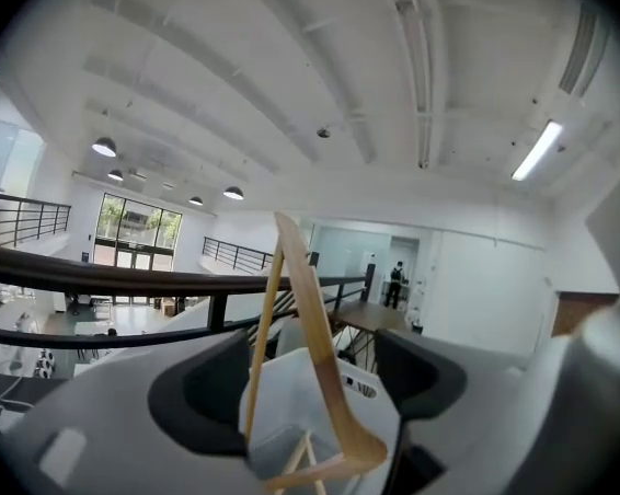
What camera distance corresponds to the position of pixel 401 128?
226.1 centimetres

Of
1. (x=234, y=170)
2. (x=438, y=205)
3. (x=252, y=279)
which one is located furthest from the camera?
(x=234, y=170)

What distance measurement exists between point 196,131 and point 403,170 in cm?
501.4

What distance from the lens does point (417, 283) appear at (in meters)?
3.74

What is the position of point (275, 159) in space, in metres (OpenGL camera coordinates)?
(-0.975, 2.487, -4.281)

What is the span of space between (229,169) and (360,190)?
4114 mm

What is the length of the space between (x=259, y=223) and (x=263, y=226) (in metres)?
0.25

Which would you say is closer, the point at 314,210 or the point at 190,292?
the point at 190,292

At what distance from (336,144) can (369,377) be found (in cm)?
392.4

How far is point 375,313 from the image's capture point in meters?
1.66

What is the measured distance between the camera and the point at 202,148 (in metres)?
3.80

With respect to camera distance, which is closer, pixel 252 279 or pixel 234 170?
pixel 252 279

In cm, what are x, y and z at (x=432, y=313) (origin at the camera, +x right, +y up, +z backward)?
(228.4, -124.0, -252.2)

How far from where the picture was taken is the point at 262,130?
10.498 ft

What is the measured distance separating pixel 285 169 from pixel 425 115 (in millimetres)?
3899

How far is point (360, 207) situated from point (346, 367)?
3652 millimetres

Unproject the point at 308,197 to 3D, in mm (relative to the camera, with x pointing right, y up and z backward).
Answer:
(-46, 1365, -4391)

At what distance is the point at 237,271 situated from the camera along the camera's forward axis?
5361 millimetres

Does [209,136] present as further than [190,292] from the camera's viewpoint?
Yes

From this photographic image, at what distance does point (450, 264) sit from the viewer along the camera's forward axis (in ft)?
8.23

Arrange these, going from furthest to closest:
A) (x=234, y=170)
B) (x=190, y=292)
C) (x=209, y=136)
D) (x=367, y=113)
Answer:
(x=234, y=170)
(x=209, y=136)
(x=367, y=113)
(x=190, y=292)

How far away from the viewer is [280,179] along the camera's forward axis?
199.12 inches

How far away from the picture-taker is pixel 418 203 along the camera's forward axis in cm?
291.9
